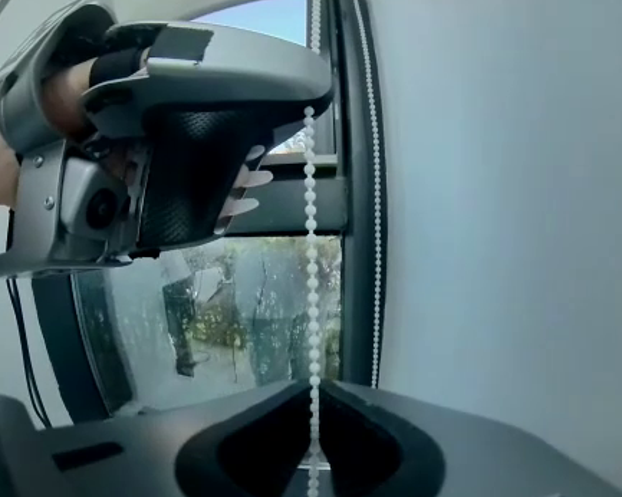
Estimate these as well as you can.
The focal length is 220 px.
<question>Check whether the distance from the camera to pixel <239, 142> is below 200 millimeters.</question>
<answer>Yes.</answer>
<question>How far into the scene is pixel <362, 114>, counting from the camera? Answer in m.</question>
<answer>0.214 meters.</answer>
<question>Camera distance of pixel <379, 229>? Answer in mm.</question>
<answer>214 millimeters.</answer>
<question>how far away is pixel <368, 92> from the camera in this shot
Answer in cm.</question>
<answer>21.2 centimeters.</answer>
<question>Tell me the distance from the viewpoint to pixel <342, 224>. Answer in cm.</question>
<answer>27.3 centimeters.</answer>
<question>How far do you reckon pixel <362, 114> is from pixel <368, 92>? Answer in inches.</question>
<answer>1.2 inches.</answer>
